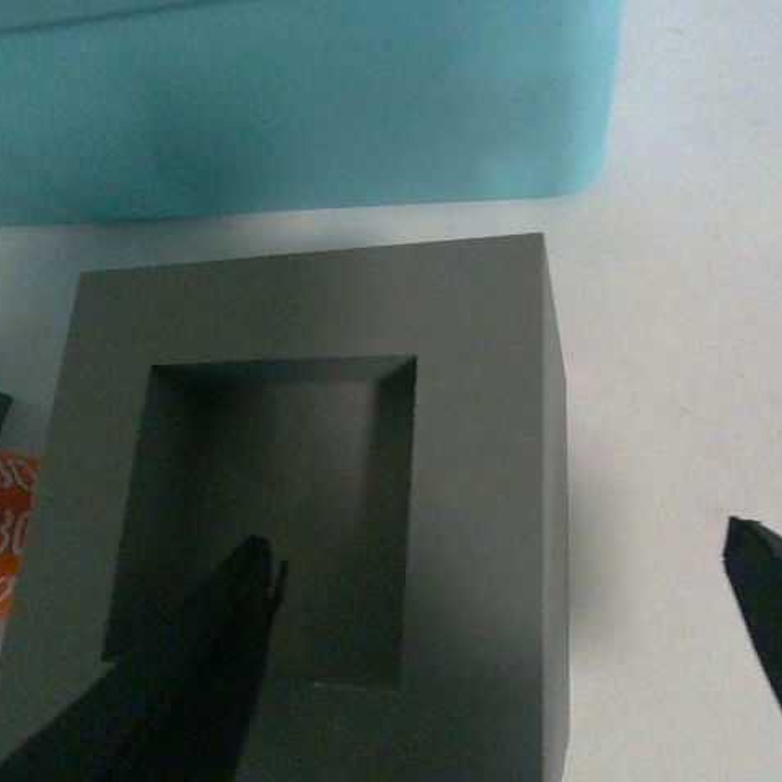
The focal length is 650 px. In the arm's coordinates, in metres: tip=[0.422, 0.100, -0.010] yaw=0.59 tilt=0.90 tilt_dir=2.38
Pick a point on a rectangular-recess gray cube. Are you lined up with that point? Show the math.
Rectangular-recess gray cube: pixel (484, 375)
Where the gripper would land if lowered straight down: (470, 544)
Offset right in the image: about 0.004 m
Offset up in the image: about 0.025 m
Image right, in the arm's axes = (cos(yaw), sin(yaw)) = (cos(0.59), sin(0.59)) = (0.831, 0.556)
Image up, in the arm's axes = (-sin(yaw), cos(yaw)) = (-0.556, 0.831)
Move = offset right * image right + offset up * image up = 0.004 * (0.831, 0.556) + 0.025 * (-0.556, 0.831) = (-0.011, 0.023) m
New position = tip + move = (0.422, 0.100) + (-0.011, 0.023) = (0.411, 0.123) m
Distance to move = sqrt((-0.011)^2 + 0.023^2) = 0.025 m
Lined up (within 0.02 m)? 0.025 >= 0.02, so no
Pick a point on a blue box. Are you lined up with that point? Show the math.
Blue box: pixel (224, 113)
Where the gripper would land if lowered straight down: (470, 544)
Offset right in the image: about -0.065 m
Offset up in the image: about 0.111 m
Image right, in the arm's axes = (cos(yaw), sin(yaw)) = (cos(0.59), sin(0.59)) = (0.831, 0.556)
Image up, in the arm's axes = (-sin(yaw), cos(yaw)) = (-0.556, 0.831)
Move = offset right * image right + offset up * image up = -0.065 * (0.831, 0.556) + 0.111 * (-0.556, 0.831) = (-0.116, 0.056) m
New position = tip + move = (0.422, 0.100) + (-0.116, 0.056) = (0.306, 0.156) m
Distance to move = sqrt((-0.116)^2 + 0.056^2) = 0.129 m
Lined up (within 0.02 m)? 0.129 >= 0.02, so no
